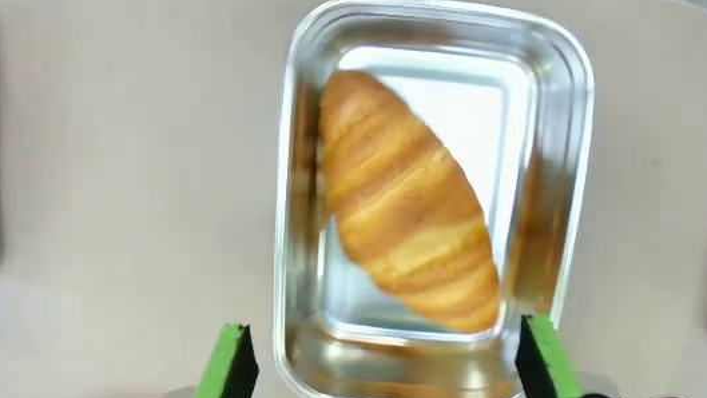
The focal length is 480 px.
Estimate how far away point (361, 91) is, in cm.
22.1
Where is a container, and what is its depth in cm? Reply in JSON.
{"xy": [297, 205], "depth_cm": 21.6}
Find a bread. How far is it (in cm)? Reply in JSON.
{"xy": [408, 196], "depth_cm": 20.5}
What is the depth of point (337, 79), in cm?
22.8
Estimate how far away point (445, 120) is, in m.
0.241
